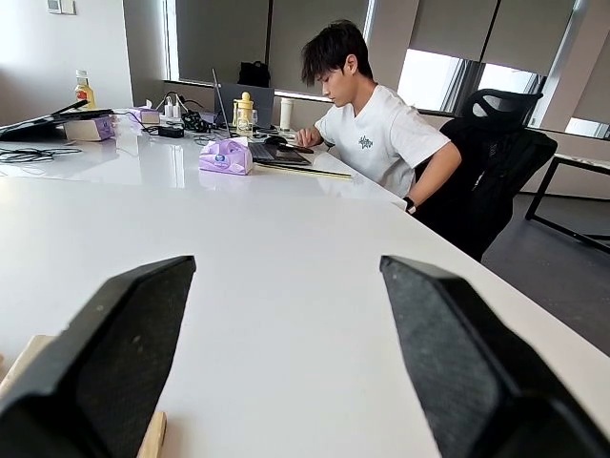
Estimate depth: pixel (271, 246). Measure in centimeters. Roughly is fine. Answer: 38
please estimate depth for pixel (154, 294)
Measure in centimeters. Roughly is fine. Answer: 8
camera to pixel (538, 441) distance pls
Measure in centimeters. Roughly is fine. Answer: 5
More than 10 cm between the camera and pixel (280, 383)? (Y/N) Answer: Y.
